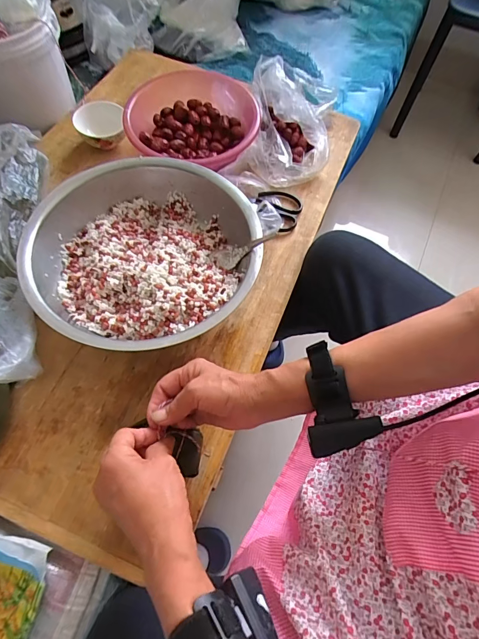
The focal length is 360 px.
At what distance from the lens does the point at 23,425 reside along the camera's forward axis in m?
0.457

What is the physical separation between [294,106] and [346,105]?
221 millimetres

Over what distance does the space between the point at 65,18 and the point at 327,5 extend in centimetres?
68.3

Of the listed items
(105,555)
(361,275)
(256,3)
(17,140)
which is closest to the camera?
(105,555)

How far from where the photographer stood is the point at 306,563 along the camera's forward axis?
334 millimetres

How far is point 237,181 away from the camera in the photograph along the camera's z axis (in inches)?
25.03

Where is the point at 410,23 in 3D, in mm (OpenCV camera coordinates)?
(469, -815, 1002)

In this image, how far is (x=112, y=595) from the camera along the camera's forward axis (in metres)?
0.402

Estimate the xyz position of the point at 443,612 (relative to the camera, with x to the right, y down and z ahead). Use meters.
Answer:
(0.156, 0.223, 0.278)

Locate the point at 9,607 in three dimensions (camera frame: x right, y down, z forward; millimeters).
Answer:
(-247, 308, 390)

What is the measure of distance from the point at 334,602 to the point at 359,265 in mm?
372

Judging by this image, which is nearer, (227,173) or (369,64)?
(227,173)

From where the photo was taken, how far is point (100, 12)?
29.93 inches

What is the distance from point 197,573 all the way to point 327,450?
0.153m

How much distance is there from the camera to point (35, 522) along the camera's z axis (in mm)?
413

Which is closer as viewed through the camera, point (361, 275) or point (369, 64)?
point (361, 275)

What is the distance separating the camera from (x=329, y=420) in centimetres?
35.1

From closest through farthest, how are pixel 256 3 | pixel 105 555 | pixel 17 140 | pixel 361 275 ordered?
pixel 105 555, pixel 361 275, pixel 17 140, pixel 256 3

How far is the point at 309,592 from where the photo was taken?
0.326 m

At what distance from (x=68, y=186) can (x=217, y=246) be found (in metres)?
0.228

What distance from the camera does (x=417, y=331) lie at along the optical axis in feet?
1.014

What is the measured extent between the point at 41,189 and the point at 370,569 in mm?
668

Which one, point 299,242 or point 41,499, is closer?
point 41,499
